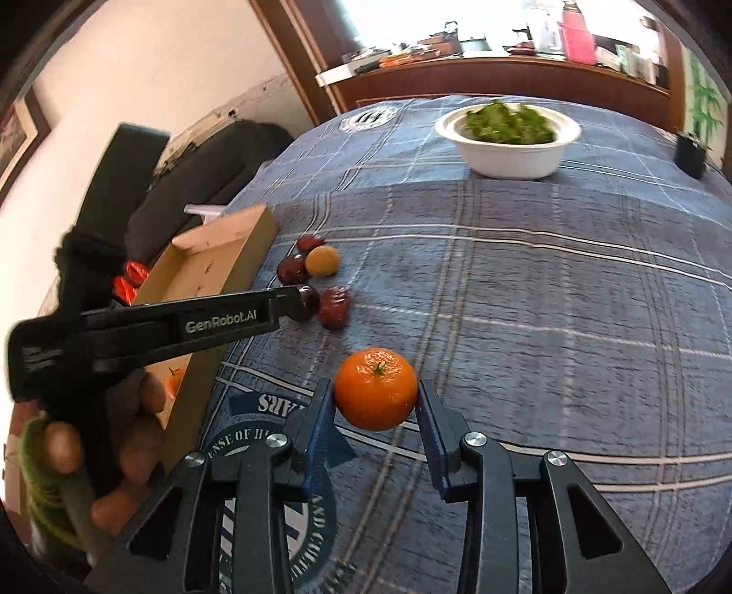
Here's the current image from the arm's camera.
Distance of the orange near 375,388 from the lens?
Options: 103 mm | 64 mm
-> 103 mm
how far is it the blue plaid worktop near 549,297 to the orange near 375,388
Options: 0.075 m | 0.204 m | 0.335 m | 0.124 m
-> 0.124 m
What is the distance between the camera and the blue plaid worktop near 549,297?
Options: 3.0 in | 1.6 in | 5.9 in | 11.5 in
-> 5.9 in
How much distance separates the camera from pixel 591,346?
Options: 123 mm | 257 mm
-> 123 mm
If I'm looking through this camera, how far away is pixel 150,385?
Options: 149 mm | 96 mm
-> 96 mm
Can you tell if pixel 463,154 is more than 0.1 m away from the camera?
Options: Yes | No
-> Yes
